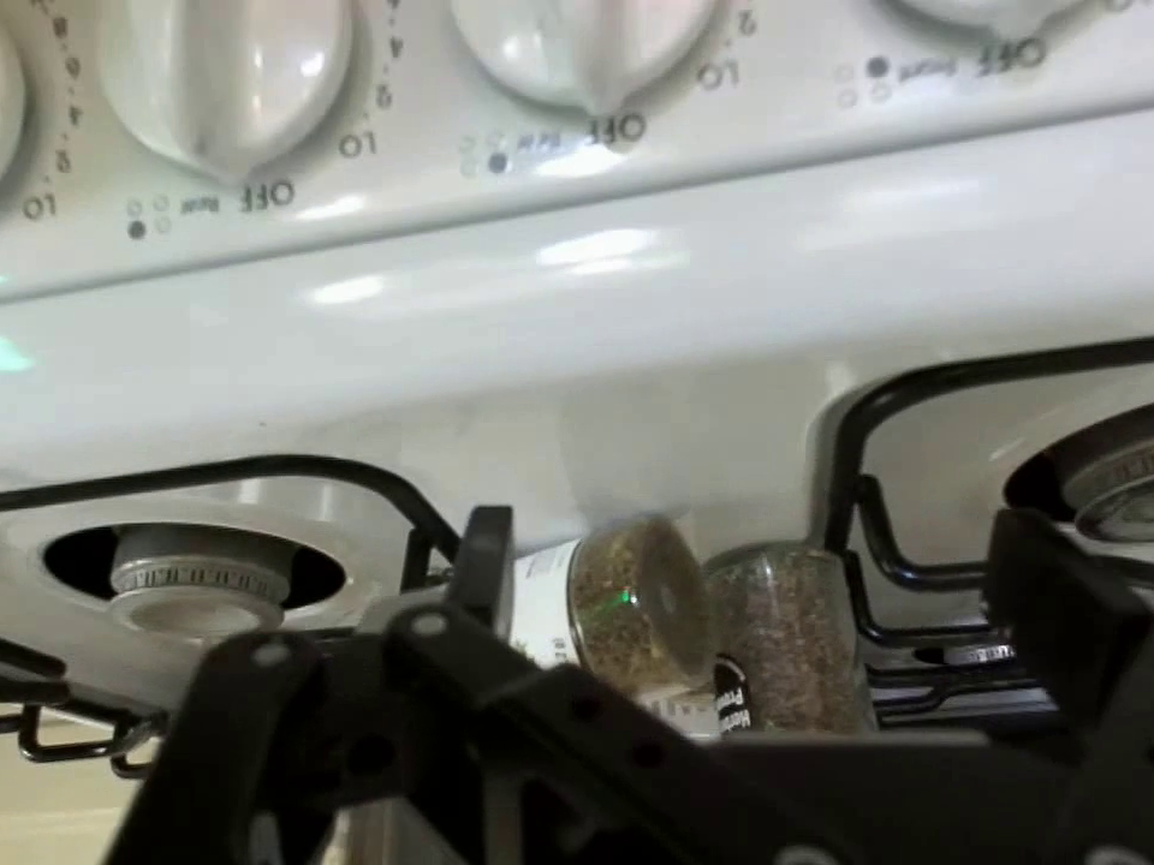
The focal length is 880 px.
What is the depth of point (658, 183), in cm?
16.4
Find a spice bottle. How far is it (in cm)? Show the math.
Position in the image: (791, 682)
Edge pixels: (720, 646), (854, 635)
Apparent size = √((854 - 720)² + (646 - 635)²) = 134 px
True size ≈ 3.7 cm
Distance from the camera = focal length × true size / apparent size = 880 × 3.7 / 134 = 24.3 cm
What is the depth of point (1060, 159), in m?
0.153
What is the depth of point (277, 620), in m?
0.325
